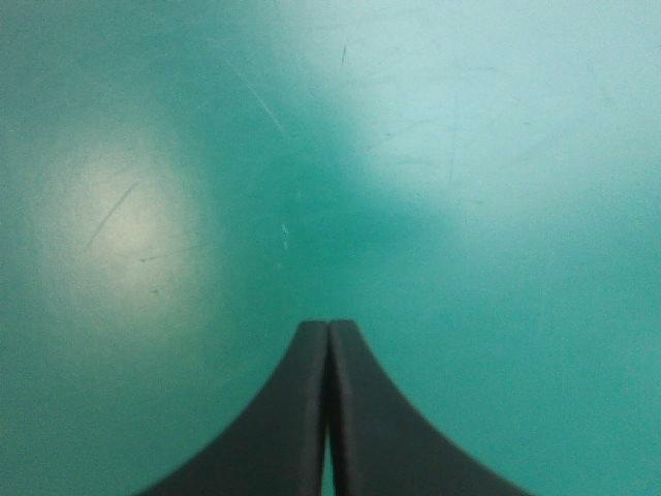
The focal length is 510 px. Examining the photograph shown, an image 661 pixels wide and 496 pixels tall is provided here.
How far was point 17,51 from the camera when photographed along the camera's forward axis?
0.187m

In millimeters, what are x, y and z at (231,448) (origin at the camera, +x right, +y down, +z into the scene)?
(-13, 30, 69)

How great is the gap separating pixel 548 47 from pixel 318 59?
0.263 ft

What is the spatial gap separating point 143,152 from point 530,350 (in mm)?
168

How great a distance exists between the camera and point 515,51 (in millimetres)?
180

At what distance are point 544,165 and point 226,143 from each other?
0.384 ft

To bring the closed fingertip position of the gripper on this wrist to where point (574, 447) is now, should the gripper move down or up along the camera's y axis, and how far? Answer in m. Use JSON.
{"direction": "down", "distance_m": 0.060}

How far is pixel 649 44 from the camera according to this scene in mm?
177

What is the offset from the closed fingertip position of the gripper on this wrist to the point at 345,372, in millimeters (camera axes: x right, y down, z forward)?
(2, -5, -29)

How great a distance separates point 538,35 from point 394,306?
0.111 m

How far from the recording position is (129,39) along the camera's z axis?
0.184 m

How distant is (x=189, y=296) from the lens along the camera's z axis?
0.203 m

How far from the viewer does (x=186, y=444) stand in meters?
0.212

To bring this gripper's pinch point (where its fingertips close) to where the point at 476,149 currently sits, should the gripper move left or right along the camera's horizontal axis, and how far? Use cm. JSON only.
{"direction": "right", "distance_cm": 5.3}

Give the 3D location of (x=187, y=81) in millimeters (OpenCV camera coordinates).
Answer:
(-50, -51, 186)

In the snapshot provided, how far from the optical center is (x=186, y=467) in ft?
0.211

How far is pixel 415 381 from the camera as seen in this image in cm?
20.6

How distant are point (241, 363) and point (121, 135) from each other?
10.0cm

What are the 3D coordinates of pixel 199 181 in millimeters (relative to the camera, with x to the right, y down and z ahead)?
(-48, -16, 194)

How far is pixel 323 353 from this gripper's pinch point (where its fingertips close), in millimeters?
23

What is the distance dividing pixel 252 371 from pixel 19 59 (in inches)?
5.75

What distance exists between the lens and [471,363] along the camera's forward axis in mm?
204
